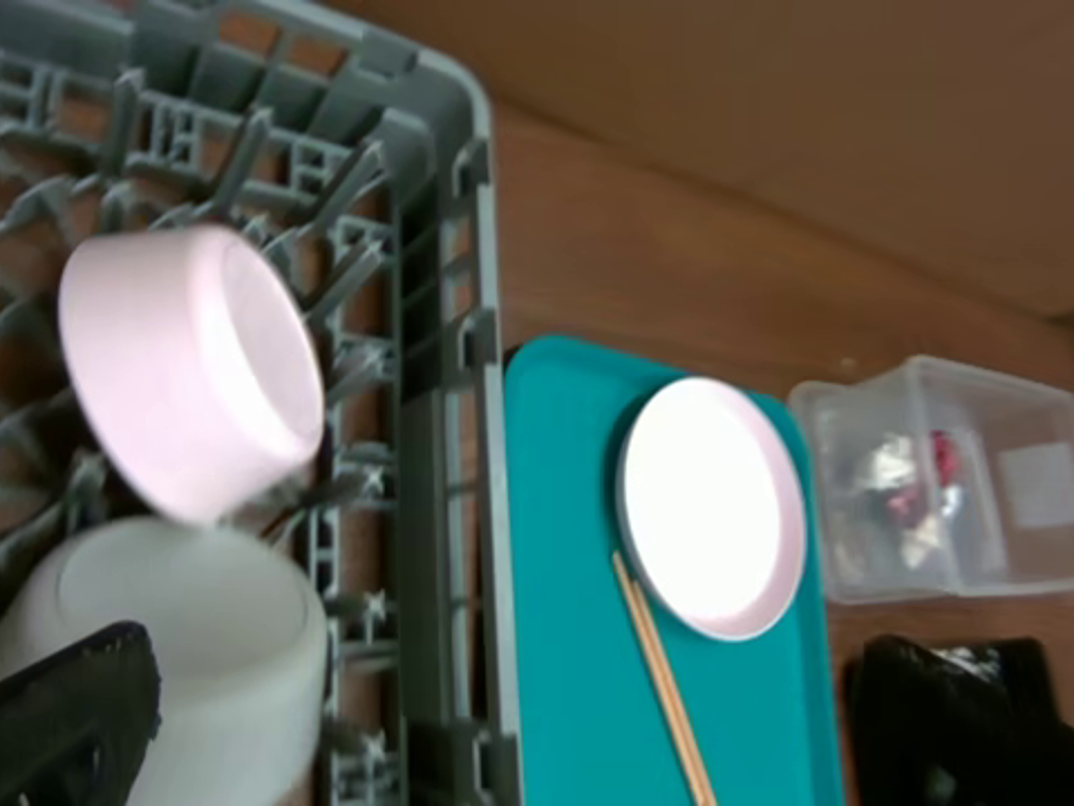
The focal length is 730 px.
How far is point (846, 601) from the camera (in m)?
0.592
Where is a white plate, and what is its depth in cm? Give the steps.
Pixel: (708, 484)
Endpoints: (711, 381), (711, 636)
Size in the image = 636 - 381 = 255 px
True size: about 18.2 cm
Depth = focal length * true size / size in the image = 730 * 18.2 / 255 = 52.1 cm
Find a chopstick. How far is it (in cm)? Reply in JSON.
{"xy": [663, 675], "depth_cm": 47.1}
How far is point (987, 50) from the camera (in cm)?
48.3
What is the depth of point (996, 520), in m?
0.762
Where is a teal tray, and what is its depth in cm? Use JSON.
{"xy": [757, 683], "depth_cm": 52.3}
